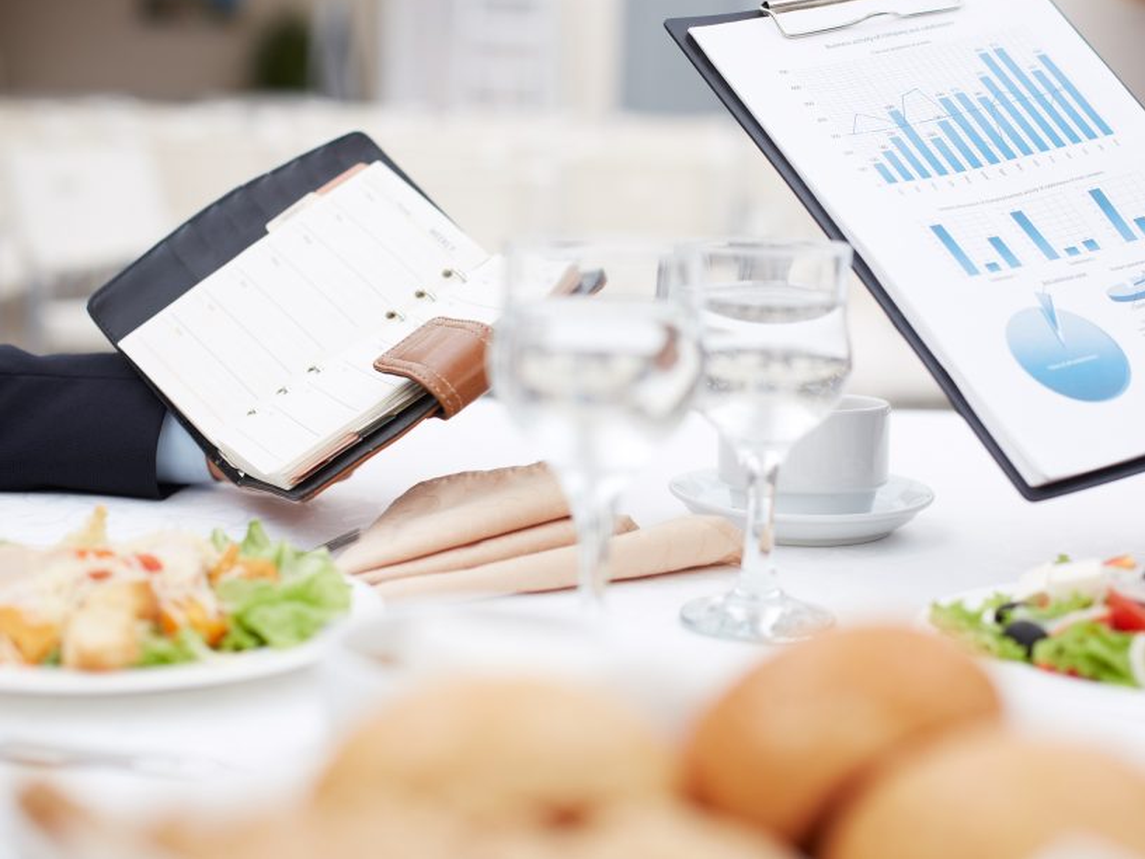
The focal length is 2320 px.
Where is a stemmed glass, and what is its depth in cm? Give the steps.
Position in the image: (766, 402)
Edges: (752, 640), (778, 244)
Span in the image = sqrt((778 - 752)**2 + (640 - 244)**2) = 397 px
True span ~ 15.7 cm
Depth = focal length * true span / span in the image = 2320 * 15.7 / 397 = 91.7 cm
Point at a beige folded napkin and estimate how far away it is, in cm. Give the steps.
Position in the image: (511, 539)
Edges: (348, 548), (738, 539)
Span in the image = sqrt((738 - 348)**2 + (548 - 539)**2) = 390 px
True span ~ 17.8 cm
Depth = focal length * true span / span in the image = 2320 * 17.8 / 390 = 105.9 cm
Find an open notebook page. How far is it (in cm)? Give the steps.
Position in the image: (313, 323)
Edges: (187, 416), (451, 222)
Span in the image = sqrt((451 - 187)**2 + (416 - 222)**2) = 328 px
True span ~ 16.8 cm
Depth = focal length * true span / span in the image = 2320 * 16.8 / 328 = 118.8 cm
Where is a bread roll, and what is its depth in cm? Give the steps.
Position in the image: (497, 754)
Edges: (331, 762), (665, 751)
Span in the image = sqrt((665 - 331)**2 + (762 - 751)**2) = 334 px
True span ~ 9.4 cm
Depth = focal length * true span / span in the image = 2320 * 9.4 / 334 = 65.3 cm
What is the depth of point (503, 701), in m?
0.66
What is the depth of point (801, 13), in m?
1.15
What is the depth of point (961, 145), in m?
1.13
